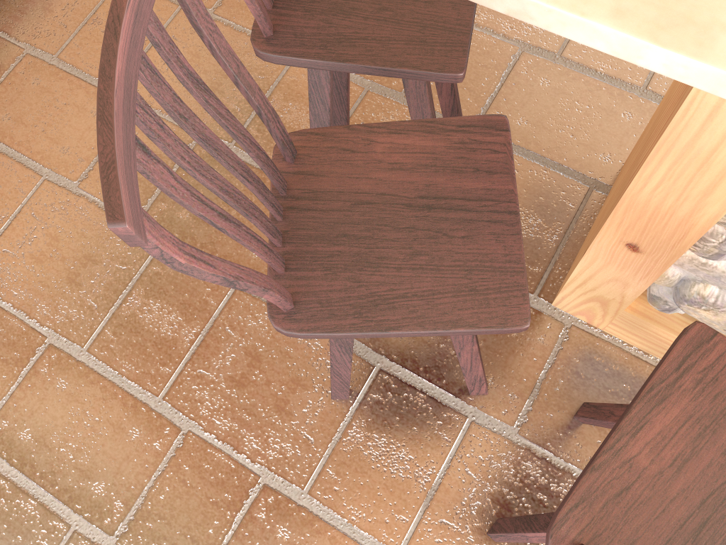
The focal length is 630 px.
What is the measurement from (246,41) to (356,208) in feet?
4.86

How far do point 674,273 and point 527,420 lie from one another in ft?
1.86

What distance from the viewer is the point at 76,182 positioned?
2.15 metres

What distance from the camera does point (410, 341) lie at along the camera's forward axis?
1861 mm

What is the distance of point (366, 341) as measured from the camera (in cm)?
187

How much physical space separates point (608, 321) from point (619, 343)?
110 millimetres

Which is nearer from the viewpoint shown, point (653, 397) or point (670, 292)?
point (653, 397)

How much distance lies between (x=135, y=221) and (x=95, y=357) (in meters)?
1.49

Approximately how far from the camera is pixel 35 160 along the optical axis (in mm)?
2202

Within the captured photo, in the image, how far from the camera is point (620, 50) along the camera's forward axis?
693 millimetres

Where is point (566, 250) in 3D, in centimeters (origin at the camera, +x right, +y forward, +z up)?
(62, 191, 7)

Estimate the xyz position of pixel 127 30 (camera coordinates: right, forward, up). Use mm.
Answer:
(-250, 670, 258)

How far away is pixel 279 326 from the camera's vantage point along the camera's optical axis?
102cm

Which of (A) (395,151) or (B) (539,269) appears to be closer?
(A) (395,151)

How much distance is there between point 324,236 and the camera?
106 centimetres

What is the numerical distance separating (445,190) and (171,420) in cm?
119

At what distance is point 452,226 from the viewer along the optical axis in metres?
1.05

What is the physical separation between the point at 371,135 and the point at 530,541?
926 millimetres

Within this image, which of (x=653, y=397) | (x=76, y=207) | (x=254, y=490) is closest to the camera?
(x=653, y=397)

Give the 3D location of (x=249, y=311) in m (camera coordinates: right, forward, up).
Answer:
(-0.35, 1.94, -0.12)

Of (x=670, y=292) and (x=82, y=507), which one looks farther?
(x=82, y=507)

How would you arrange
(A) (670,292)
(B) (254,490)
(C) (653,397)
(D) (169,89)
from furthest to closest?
(B) (254,490)
(A) (670,292)
(C) (653,397)
(D) (169,89)

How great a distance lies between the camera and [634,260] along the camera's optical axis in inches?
54.0
